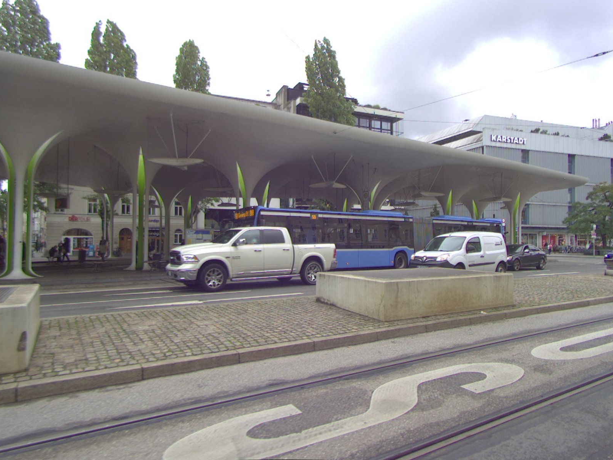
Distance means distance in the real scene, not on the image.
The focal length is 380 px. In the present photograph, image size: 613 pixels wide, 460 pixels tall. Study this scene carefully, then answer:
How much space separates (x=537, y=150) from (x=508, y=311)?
76.3m

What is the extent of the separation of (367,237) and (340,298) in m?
11.9

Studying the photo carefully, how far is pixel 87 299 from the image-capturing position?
8.37 meters

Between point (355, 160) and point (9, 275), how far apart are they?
1887cm

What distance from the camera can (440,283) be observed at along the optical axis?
280 inches

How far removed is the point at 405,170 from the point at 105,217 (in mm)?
32303

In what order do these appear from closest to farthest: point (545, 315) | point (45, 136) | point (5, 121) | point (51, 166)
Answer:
point (545, 315) → point (5, 121) → point (45, 136) → point (51, 166)

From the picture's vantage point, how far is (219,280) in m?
12.7

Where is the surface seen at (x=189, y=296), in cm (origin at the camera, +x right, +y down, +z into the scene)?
(-286, 155, 909)

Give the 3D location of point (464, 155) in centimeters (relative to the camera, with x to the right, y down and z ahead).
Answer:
(941, -428, 2309)

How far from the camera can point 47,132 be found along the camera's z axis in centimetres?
1420

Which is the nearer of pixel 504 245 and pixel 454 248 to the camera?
pixel 454 248

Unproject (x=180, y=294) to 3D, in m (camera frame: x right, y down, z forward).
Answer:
(-3.25, 1.58, 9.53)

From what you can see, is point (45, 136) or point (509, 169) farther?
point (509, 169)

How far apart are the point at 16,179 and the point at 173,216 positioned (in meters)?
35.1

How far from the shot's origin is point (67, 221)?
43.5m

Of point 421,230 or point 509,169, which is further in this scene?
point 509,169

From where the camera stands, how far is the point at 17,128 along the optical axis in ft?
43.9

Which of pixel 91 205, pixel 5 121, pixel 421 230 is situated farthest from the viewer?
pixel 91 205

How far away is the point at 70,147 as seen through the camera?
88.6 ft

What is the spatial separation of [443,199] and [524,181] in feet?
21.2

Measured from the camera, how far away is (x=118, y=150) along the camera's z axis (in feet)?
62.4

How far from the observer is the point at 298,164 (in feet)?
88.4
